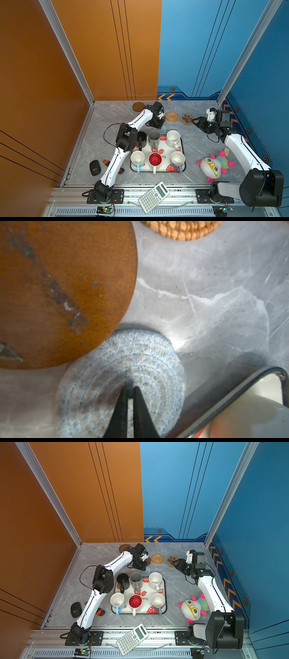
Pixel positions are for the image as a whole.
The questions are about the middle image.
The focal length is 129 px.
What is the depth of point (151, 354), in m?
0.095
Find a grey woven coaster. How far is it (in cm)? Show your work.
Location: (140, 360)
Edge pixels: (59, 384), (185, 382)
Size in pixels = sqrt((185 - 59)^2 + (384 - 382)^2) = 126 px
Actual size: about 9.8 cm
Depth = focal length * actual size / size in pixels = 129 * 9.8 / 126 = 10.0 cm
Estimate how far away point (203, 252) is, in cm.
10.0
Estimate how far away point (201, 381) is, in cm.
12.8
